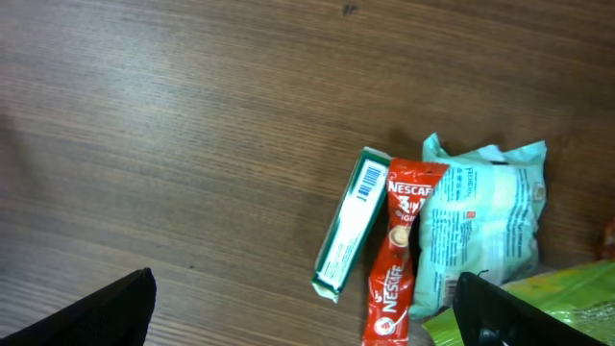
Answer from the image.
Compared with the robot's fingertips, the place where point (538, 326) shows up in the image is lower.
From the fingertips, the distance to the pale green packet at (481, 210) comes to 14.7 centimetres.
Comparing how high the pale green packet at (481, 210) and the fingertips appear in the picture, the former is higher.
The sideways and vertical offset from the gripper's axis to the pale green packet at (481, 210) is 10.9 centimetres to the right and 3.0 centimetres down.
